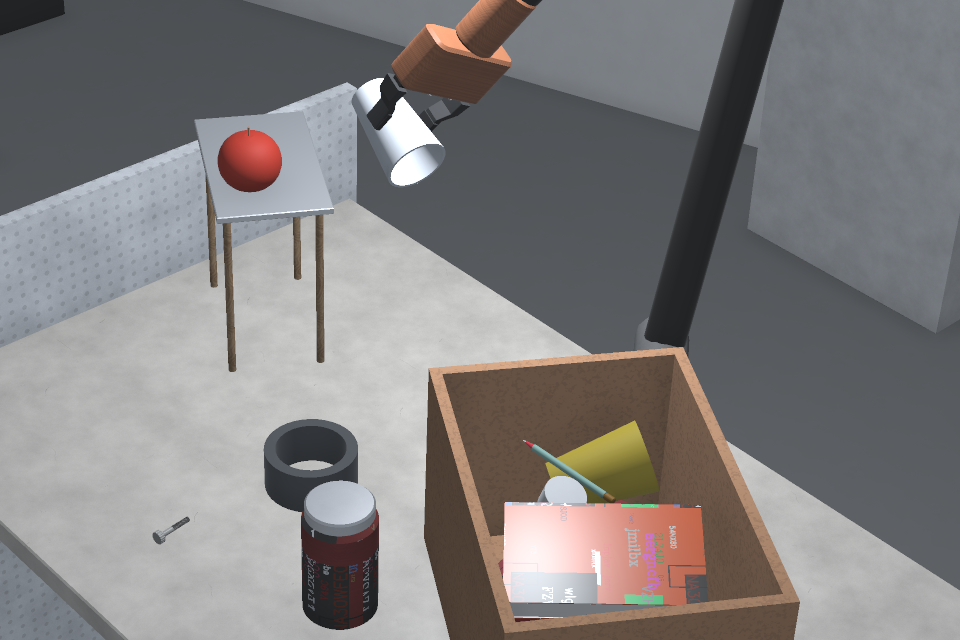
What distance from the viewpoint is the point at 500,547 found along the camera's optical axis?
7.132ft

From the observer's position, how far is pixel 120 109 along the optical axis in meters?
4.542

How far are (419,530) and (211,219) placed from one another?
1.713 ft

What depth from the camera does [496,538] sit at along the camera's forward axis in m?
2.185

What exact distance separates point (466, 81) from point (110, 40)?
284.1cm

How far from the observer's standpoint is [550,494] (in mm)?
2009

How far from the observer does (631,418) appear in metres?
2.132

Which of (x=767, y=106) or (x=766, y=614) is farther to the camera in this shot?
(x=767, y=106)

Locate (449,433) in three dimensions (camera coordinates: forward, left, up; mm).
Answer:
(1977, 29, -107)

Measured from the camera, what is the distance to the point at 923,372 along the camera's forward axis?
3851 mm

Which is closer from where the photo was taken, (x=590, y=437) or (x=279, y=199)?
(x=590, y=437)

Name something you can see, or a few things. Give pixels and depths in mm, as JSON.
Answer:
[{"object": "book", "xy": [601, 557], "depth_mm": 1937}]

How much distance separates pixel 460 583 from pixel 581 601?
0.133 m

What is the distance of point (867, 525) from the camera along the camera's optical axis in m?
3.487

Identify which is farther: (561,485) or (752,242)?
(752,242)

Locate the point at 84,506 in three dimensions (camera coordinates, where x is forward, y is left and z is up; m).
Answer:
(2.208, 0.418, -0.197)

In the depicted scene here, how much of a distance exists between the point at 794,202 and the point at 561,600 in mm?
2322

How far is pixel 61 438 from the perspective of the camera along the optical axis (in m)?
2.300
